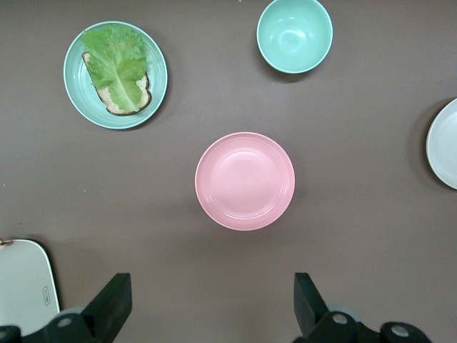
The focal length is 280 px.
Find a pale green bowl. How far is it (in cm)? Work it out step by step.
Pixel: (294, 28)
Edge pixels: (257, 36), (332, 36)
Span in pixels = 332 - 257 = 75 px
True span ≈ 13.5 cm
Depth = focal length * true span / span in pixels = 280 * 13.5 / 75 = 50.4 cm
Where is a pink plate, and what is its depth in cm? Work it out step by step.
Pixel: (245, 176)
Edge pixels: (195, 181), (294, 181)
Span in pixels = 294 - 195 = 99 px
True span ≈ 19.8 cm
Depth = focal length * true span / span in pixels = 280 * 19.8 / 99 = 56.0 cm
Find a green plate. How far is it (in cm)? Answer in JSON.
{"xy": [81, 92], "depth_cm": 53.8}
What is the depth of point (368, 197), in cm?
57.7
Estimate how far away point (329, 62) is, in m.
0.54
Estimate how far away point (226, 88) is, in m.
0.55
